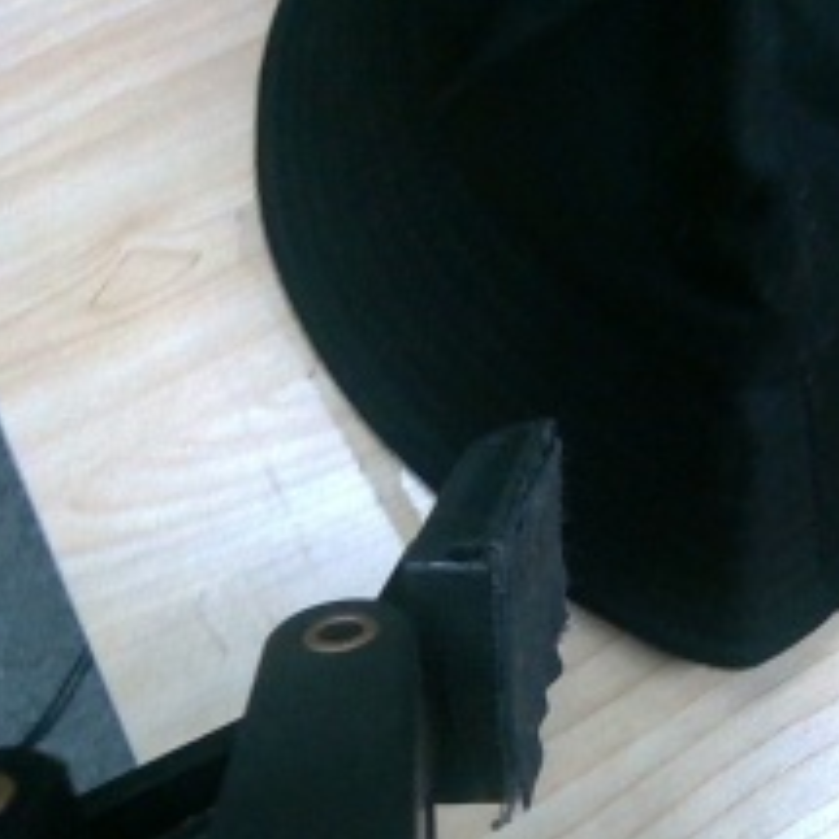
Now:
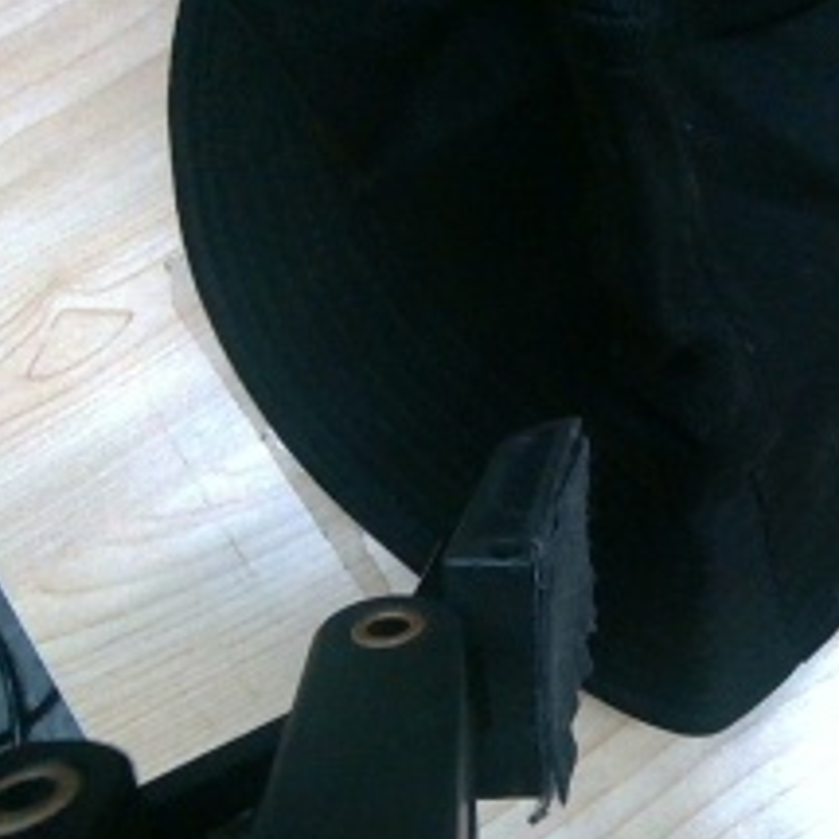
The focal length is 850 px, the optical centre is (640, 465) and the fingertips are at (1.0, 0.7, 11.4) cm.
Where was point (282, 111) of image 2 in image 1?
[366, 83]
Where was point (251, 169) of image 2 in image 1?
[331, 132]
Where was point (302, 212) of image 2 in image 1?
[375, 169]
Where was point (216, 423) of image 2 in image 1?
[268, 358]
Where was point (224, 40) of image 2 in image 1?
[319, 26]
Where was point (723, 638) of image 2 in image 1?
[765, 570]
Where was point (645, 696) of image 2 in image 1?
[682, 629]
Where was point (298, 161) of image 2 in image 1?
[376, 126]
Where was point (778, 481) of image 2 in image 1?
[825, 394]
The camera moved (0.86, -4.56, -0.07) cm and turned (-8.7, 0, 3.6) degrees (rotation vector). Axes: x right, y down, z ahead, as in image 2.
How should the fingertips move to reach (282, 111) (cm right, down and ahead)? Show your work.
Match in image 1: (366, 83)
Lens distortion: small
Corrected for the turn = (366, 83) rotated by (8.7, 0, -3.6) degrees = (313, -64)
Parallax in y = -64 − 111 = -175 px
Pixels from centre = -64 − 465 = -529 px
Depth = (focal length × move down − pixels from centre × move ahead) / parallax = (850 × (-4.56) − (-529) × (-0.07)) / (-175) = (-3876 − 37.03) / (-175) = -3913.03 / (-175) = 22.4 cm
Right of the camera = (x − centre x) × depth / focal length = (282 − 640) × 22.4 / 850 = -9.4 cm
Down from the camera = (y − centre y) × depth / focal length = (111 − 465) × 22.4 / 850 = -9.3 cm
Offset = (right, down, depth) − fingertips = (-9.4, -9.3, 22.4) − (1.0, 0.7, 11.4) = (-10.4, -10.0, 11.0) cm
Between the fingers? no
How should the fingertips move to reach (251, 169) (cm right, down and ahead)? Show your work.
Match in image 1: (331, 132)
Lens distortion: small
Corrected for the turn = (331, 132) rotated by (8.7, 0, -3.6) degrees = (282, -5)
Parallax in y = -5 − 169 = -174 px
Pixels from centre = -5 − 465 = -470 px
Depth = (focal length × move down − pixels from centre × move ahead) / parallax = (850 × (-4.56) − (-470) × (-0.07)) / (-174) = (-3876 − 32.9) / (-174) = -3908.9 / (-174) = 22.5 cm
Right of the camera = (x − centre x) × depth / focal length = (251 − 640) × 22.5 / 850 = -10.3 cm
Down from the camera = (y − centre y) × depth / focal length = (169 − 465) × 22.5 / 850 = -7.8 cm
Offset = (right, down, depth) − fingertips = (-10.3, -7.8, 22.5) − (1.0, 0.7, 11.4) = (-11.3, -8.5, 11.1) cm
Between the fingers? no
